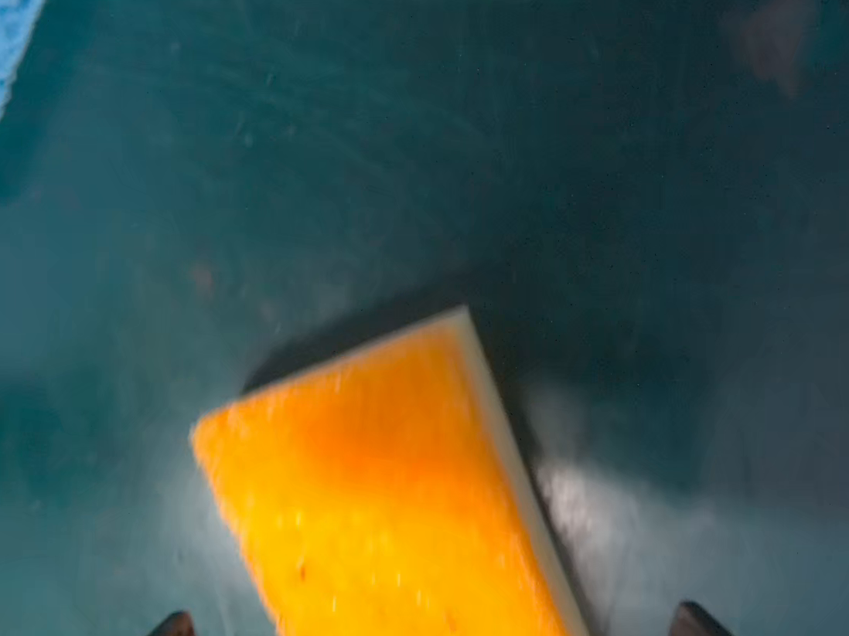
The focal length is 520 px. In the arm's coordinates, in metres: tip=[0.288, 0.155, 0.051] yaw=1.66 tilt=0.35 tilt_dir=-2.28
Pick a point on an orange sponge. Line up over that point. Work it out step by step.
Orange sponge: at (364, 471)
Spot straight below the gripper: (439, 565)
Error right in the picture ≈ -0.016 m
Error up in the picture ≈ 0.020 m
Picture right, in the arm's axes = (cos(yaw), sin(yaw)) = (cos(1.66), sin(1.66)) = (-0.089, 0.996)
Picture up, in the arm's axes = (-sin(yaw), cos(yaw)) = (-0.996, -0.089)
Move = error right × picture right + error up × picture up = -0.016 × (-0.089, 0.996) + 0.020 × (-0.996, -0.089) = (-0.018, -0.018) m
Target = tip + move = (0.288, 0.155) + (-0.018, -0.018) = (0.270, 0.137) m
Distance to move = √((-0.018)² + (-0.018)²) = 0.025 m
Already lined up (within 0.02 m)? 0.025 ≥ 0.02, so no
